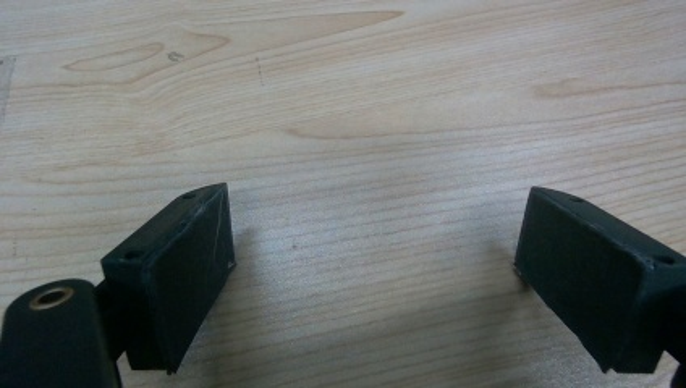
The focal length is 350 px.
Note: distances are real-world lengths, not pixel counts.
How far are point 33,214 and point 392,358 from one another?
11.4 cm

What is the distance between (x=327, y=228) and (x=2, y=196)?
0.102 metres

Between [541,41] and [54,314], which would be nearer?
[54,314]

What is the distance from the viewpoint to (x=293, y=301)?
0.094 meters

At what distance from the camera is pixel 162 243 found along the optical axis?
6.2 cm

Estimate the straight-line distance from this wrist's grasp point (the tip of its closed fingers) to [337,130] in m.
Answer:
0.032

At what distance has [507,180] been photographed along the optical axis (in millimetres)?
110

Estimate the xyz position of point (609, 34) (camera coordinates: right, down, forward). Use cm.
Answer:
(10.7, -6.4, 14.0)

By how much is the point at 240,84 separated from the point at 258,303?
0.079 metres

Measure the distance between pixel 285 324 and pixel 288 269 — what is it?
0.048 ft

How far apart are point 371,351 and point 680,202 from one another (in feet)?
0.343

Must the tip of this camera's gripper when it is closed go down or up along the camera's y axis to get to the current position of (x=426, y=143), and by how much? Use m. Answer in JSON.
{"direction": "up", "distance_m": 0.024}

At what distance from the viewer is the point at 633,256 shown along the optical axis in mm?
60

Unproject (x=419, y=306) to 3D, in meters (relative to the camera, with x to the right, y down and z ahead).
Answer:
(0.020, 0.030, 0.093)

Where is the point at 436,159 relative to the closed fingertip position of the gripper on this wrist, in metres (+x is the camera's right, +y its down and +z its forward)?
(0.020, -0.019, 0.000)

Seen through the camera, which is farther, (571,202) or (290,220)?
(290,220)

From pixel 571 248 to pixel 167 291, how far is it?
8.0cm

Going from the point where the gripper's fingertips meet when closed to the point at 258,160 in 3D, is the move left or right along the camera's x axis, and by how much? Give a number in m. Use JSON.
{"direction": "left", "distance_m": 0.037}

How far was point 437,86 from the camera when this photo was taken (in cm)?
12.8

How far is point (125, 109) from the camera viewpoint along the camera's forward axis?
12.4 centimetres

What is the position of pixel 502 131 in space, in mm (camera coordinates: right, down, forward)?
(54, -21, 119)

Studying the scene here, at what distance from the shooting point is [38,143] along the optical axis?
0.386ft

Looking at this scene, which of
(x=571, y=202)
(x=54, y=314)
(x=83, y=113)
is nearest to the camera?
(x=54, y=314)

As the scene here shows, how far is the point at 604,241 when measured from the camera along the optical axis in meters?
0.065

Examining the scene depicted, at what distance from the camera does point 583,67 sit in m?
0.132

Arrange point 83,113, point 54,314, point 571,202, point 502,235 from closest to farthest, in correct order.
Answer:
point 54,314 < point 571,202 < point 502,235 < point 83,113

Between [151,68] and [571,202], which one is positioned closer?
[571,202]
